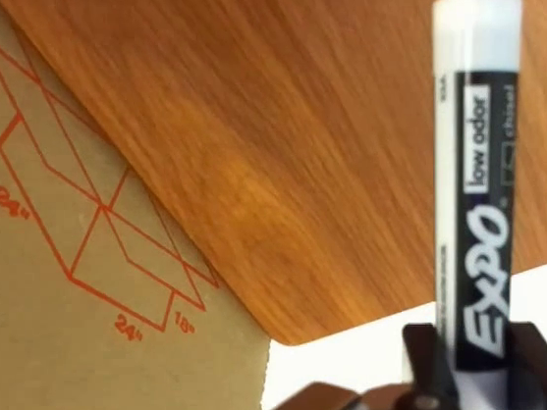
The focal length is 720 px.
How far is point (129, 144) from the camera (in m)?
0.311
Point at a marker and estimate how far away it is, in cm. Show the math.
Position in the image: (474, 15)
Edges: (435, 212), (513, 212)
Apparent span = 513 - 435 = 78 px
Actual span: about 1.7 cm
Depth = focal length * actual span / apparent span = 720 * 1.7 / 78 = 15.7 cm
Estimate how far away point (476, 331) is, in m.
0.163
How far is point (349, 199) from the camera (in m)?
0.328
